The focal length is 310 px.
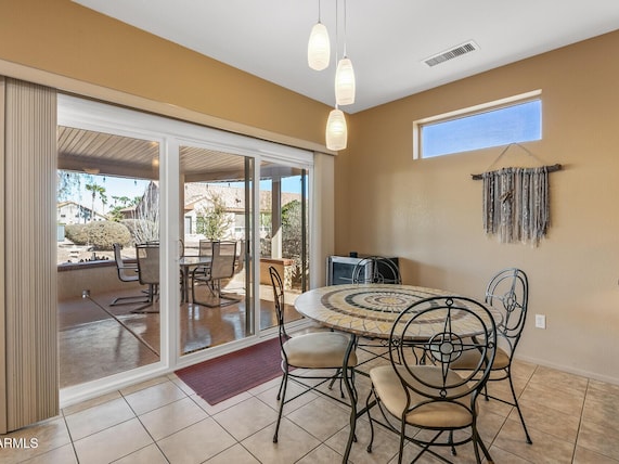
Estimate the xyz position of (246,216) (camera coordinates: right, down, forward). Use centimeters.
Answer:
(-66, -17, 328)

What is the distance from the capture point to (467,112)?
3.24 metres

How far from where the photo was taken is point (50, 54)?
1992 mm

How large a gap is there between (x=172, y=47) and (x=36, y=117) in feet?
3.86

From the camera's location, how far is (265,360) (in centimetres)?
287

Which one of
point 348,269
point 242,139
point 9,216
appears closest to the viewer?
point 9,216

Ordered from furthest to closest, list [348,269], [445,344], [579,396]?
[348,269]
[579,396]
[445,344]

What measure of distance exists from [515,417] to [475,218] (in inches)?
69.3

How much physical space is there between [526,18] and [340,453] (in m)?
3.16

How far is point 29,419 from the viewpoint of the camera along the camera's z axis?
6.24ft

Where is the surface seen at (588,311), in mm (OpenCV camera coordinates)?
(2268, 648, 2548)

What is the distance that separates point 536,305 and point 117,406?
3462mm

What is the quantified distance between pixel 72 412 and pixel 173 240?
1350 mm

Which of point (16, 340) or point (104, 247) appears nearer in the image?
point (16, 340)

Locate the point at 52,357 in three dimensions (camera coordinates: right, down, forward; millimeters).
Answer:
(-1652, 804, 1991)

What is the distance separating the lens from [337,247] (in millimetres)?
4213

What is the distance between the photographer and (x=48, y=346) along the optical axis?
1.98 m

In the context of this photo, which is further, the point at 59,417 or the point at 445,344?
the point at 59,417

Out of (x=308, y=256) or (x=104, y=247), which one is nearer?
(x=104, y=247)

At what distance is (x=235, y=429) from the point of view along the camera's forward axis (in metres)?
1.90

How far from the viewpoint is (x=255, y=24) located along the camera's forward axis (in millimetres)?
2351

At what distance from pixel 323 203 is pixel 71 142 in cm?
250

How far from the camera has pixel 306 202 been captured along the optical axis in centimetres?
388
